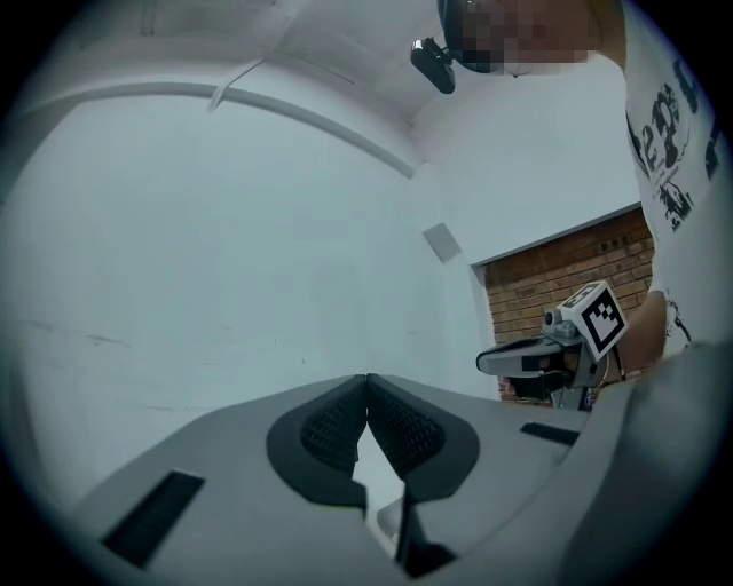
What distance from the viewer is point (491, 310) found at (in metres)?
0.947

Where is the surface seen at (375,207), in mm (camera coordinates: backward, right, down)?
(-796, 54, -413)

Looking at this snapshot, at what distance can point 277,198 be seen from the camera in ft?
1.685

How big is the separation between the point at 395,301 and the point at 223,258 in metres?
0.631

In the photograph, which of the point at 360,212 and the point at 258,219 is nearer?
the point at 258,219

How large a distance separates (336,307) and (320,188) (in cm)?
48.2

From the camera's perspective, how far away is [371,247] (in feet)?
2.354

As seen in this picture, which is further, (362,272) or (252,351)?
(362,272)

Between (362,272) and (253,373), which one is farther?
(362,272)

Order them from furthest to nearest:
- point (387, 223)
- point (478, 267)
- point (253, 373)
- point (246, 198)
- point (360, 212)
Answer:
point (478, 267) → point (387, 223) → point (360, 212) → point (246, 198) → point (253, 373)

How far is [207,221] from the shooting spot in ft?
1.219

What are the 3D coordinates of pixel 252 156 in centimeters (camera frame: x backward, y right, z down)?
(-47.5, -41.1, -50.2)

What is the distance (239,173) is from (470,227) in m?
1.170

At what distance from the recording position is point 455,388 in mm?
862

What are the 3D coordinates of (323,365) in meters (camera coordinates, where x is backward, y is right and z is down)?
(-0.495, -0.123, 0.225)

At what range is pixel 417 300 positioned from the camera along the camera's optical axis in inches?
32.20

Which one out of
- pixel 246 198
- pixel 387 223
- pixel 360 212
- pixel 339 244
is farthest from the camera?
pixel 387 223

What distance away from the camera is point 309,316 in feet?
1.659

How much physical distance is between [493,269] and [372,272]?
0.833m

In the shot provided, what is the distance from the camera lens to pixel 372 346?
61.5 cm

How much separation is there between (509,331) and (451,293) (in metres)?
0.432

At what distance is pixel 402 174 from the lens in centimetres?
106.3

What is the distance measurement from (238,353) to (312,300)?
0.830ft
